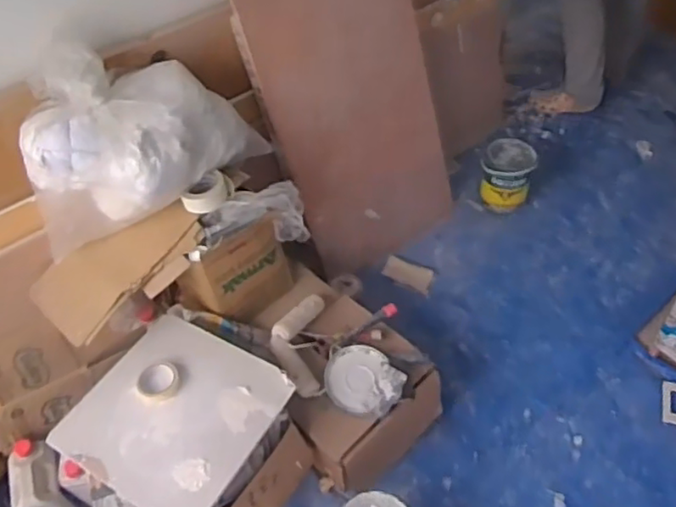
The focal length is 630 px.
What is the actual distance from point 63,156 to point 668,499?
1698 millimetres

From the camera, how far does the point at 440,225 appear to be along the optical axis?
2198 mm

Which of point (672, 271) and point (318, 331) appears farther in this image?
point (672, 271)

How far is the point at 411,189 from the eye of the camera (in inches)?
85.12

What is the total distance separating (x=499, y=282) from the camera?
6.816 ft

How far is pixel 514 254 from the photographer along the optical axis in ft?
7.089

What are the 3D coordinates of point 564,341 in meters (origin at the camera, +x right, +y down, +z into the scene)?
(0.679, 0.263, 1.916)

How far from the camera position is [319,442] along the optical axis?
1546 millimetres

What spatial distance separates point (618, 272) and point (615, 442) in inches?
24.41

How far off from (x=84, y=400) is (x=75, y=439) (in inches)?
4.14

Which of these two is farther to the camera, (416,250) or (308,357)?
(416,250)

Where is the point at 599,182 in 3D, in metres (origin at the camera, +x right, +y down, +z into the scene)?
(0.994, -0.270, 2.437)

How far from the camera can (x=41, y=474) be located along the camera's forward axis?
1.508 metres

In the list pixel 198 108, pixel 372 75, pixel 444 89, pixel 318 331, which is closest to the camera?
pixel 198 108

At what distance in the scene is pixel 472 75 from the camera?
7.971 ft

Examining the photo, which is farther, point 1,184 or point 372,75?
point 372,75

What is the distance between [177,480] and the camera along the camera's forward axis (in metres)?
1.329

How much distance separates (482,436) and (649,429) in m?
0.447

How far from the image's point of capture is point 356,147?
2.057 m

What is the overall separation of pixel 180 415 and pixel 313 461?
343 mm

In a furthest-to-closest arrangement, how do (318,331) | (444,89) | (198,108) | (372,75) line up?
(444,89), (372,75), (318,331), (198,108)

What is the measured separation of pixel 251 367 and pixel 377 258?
2.530 ft

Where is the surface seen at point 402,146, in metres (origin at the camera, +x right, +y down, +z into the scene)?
(0.215, -0.360, 2.130)
